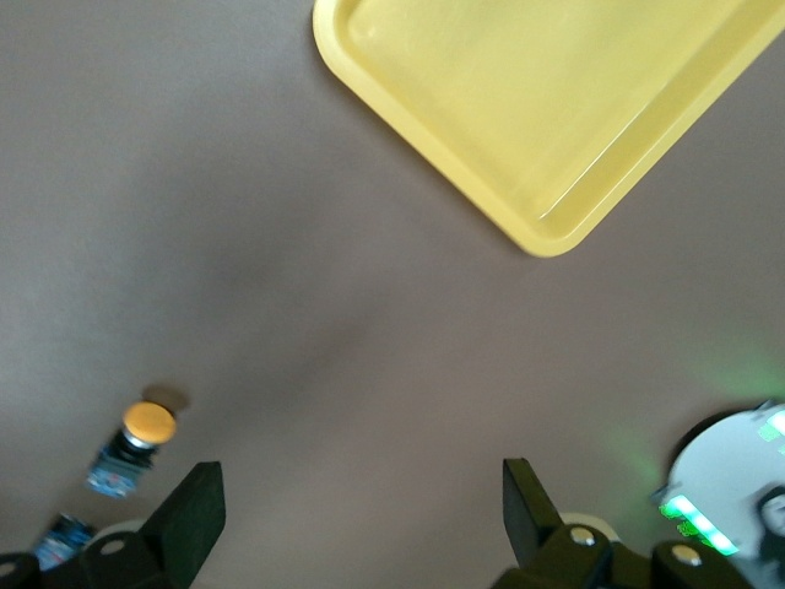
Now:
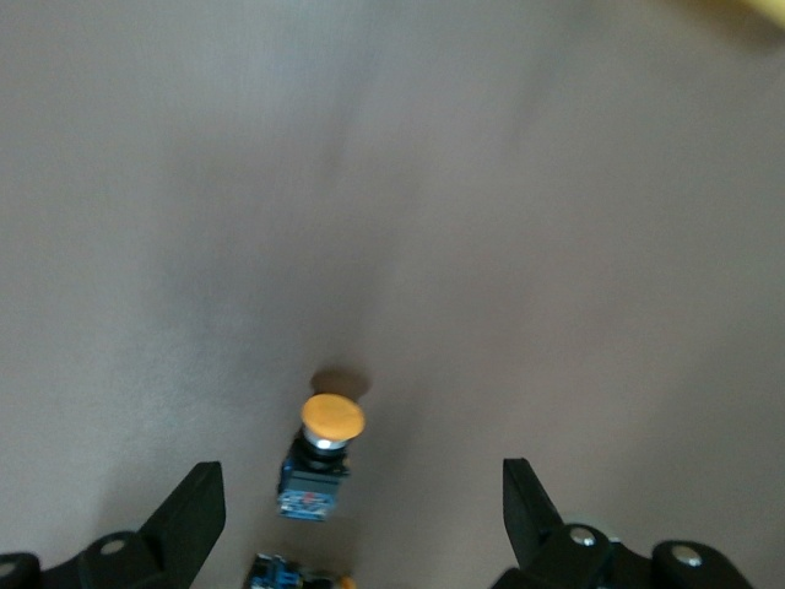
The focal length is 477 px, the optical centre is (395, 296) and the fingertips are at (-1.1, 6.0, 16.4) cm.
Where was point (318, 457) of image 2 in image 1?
[129, 451]
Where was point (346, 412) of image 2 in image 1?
[162, 422]
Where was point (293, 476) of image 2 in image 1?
[106, 460]
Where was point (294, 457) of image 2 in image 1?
[111, 445]
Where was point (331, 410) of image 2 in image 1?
[150, 418]
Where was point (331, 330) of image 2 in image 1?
[168, 359]
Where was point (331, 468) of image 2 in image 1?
[138, 460]
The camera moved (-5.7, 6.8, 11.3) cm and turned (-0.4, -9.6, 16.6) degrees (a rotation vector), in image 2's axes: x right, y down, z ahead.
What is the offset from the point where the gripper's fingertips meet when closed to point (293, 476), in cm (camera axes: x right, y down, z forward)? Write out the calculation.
In image 1: (106, 460)
Lens distortion: small, but the point shifts too little to triangulate reliably
Depth by eye ≈ 29.2 cm
Right of the camera = (x - centre x) × depth / focal length = (293 - 395) × 29.2 / 477 = -6.2 cm
Down from the camera = (y - centre y) × depth / focal length = (476 - 296) × 29.2 / 477 = 11.0 cm
Offset = (right, down, depth) - fingertips = (-6.2, 11.0, 29.2) - (-1.1, 6.0, 16.4) = (-5.1, 5.0, 12.8) cm
Would closing now pinch that exact spot? no
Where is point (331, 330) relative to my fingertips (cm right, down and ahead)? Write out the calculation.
In image 1: (168, 359)
Lens distortion: small
Corrected for the turn = (168, 359) rotated by (0.4, 9.6, -16.6) degrees = (283, 400)
Parallax in y = 400 - 330 = 70 px
Pixels from centre = 400 - 296 = 104 px
Depth = (focal length × move down - pixels from centre × move ahead) / parallax = (477 × 6.8 - 104 × 11.3) / 70 = (3243.6 - 1175.2) / 70 = 2068.4 / 70 = 29.5 cm
Right of the camera = (x - centre x) × depth / focal length = (331 - 395) × 29.5 / 477 = -4.0 cm
Down from the camera = (y - centre y) × depth / focal length = (330 - 296) × 29.5 / 477 = 2.1 cm
Offset = (right, down, depth) - fingertips = (-4.0, 2.1, 29.5) - (-1.1, 6.0, 16.4) = (-2.9, -3.9, 13.1) cm
Would closing now pinch that exact spot? no
